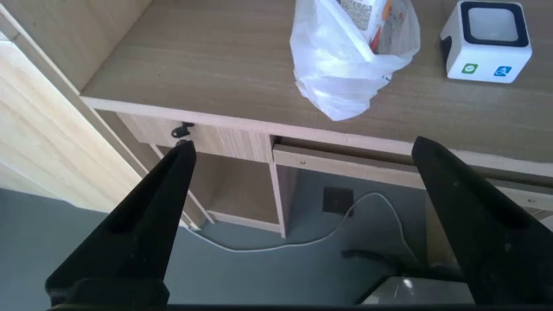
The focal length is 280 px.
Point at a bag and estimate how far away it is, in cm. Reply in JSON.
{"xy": [346, 60], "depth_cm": 31.9}
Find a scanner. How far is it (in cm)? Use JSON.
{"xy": [488, 39], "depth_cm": 40.0}
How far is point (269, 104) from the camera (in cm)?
42.6
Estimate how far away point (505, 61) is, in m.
0.403
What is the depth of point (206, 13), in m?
0.550
